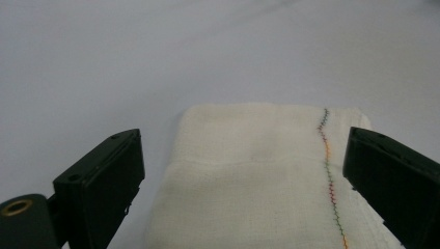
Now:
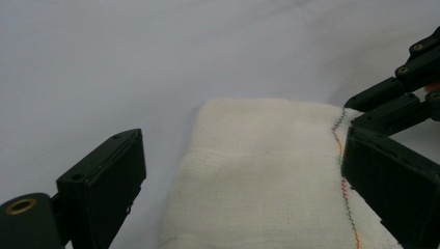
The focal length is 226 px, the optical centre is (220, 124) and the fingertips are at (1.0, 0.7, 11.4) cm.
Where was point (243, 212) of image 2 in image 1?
[229, 222]
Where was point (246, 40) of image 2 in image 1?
[232, 41]
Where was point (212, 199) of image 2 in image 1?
[197, 211]
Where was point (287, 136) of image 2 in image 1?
[274, 141]
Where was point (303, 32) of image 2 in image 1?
[290, 33]
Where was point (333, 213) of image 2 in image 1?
[321, 219]
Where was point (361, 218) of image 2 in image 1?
[349, 223]
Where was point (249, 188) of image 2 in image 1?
[235, 197]
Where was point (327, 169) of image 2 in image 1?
[314, 174]
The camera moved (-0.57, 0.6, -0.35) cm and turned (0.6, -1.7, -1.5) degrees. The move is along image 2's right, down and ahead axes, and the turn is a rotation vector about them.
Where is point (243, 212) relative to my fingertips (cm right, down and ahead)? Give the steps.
Match in image 1: (229, 222)
Lens distortion: small
Without the rotation = (229, 222) rotated by (-0.6, 1.7, 1.5) degrees = (233, 225)
Shift in y = 225 - 212 = 13 px
Pixels from centre = 225 - 124 = 101 px
Depth = (focal length × move down - pixels from centre × move ahead) / shift = (226 × 0.6 - 101 × (-0.35)) / 13 = (135.6 - (-35.35)) / 13 = 170.95 / 13 = 13.1 cm
Right of the camera = (x - centre x) × depth / focal length = (243 - 220) × 13.1 / 226 = 1.3 cm
Down from the camera = (y - centre y) × depth / focal length = (212 - 124) × 13.1 / 226 = 5.1 cm
Offset = (right, down, depth) - fingertips = (1.3, 5.1, 13.1) - (1.0, 0.7, 11.4) = (0.3, 4.4, 1.7) cm
Would closing now pinch that exact spot? no
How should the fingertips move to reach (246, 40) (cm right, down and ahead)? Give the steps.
Match in image 1: (232, 41)
Lens distortion: small
Without the rotation = (232, 41) rotated by (-0.6, 1.7, 1.5) degrees = (241, 44)
Shift in x = 241 - 246 = -5 px, too small to triangulate
Depth by eye ≈ 23.4 cm
Right of the camera = (x - centre x) × depth / focal length = (246 - 220) × 23.4 / 226 = 2.7 cm
Down from the camera = (y - centre y) × depth / focal length = (40 - 124) × 23.4 / 226 = -8.7 cm
Offset = (right, down, depth) - fingertips = (2.7, -8.7, 23.4) - (1.0, 0.7, 11.4) = (1.7, -9.4, 12.0) cm
Would closing now pinch that exact spot? no
